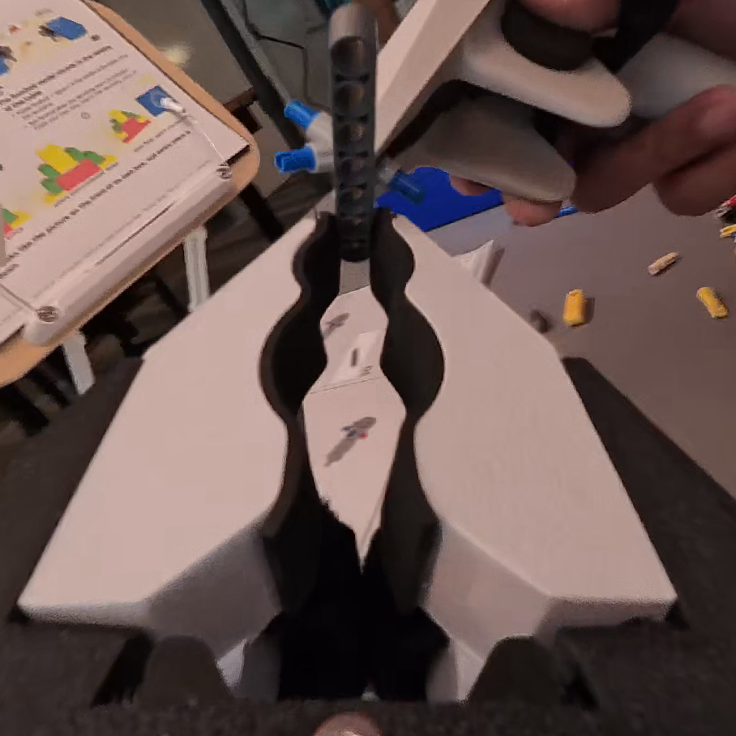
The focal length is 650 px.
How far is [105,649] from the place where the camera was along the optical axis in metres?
0.063

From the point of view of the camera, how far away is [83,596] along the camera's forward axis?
0.067 m

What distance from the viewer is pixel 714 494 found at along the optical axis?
0.258 ft

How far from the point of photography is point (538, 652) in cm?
6.3

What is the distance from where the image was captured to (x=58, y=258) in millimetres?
453

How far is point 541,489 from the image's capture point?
7.9 centimetres
